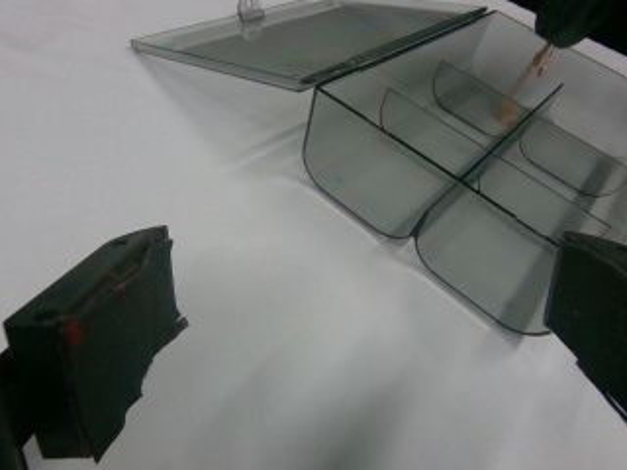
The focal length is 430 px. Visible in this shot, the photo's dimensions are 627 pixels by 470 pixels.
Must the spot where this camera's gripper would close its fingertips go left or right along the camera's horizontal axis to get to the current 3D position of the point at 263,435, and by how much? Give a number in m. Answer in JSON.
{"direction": "left", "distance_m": 0.026}

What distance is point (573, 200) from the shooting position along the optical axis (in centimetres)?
22.3

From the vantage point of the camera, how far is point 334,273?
0.162m

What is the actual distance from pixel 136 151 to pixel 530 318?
176 millimetres

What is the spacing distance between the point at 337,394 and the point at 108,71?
0.634ft

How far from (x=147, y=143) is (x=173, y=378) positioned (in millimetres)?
108

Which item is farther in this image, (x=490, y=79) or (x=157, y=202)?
(x=490, y=79)

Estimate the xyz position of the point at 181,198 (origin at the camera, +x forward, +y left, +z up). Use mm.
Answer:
(171, 53, 14)

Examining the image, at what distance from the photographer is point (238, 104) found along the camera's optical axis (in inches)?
8.67

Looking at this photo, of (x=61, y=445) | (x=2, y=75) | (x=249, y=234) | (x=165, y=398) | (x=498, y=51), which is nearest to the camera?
(x=61, y=445)

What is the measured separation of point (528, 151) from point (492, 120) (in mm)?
31

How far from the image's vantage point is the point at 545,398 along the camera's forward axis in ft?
0.475

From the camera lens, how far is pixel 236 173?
0.187 m

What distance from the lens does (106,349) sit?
6.8 cm

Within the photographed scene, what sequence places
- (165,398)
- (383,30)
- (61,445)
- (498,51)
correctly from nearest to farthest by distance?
(61,445)
(165,398)
(498,51)
(383,30)

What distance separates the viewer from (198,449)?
0.114 metres

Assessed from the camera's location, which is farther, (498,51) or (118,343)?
(498,51)

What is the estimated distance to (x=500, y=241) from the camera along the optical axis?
153 millimetres

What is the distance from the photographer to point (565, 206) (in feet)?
0.713

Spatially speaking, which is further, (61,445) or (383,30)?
(383,30)

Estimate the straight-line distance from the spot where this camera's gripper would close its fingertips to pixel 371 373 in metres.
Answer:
0.046

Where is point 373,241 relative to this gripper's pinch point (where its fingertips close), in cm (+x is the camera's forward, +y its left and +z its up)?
(6.3, -1.3, 0.5)

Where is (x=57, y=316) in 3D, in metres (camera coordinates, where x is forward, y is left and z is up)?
(0.060, 0.036, -0.011)

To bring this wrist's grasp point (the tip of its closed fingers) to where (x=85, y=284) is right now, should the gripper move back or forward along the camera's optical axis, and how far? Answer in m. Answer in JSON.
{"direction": "back", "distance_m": 0.045}

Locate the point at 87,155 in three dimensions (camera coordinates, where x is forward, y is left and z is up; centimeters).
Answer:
(17.6, 9.3, 3.3)

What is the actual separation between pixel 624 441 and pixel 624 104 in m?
0.199

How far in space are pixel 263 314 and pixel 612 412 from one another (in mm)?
127
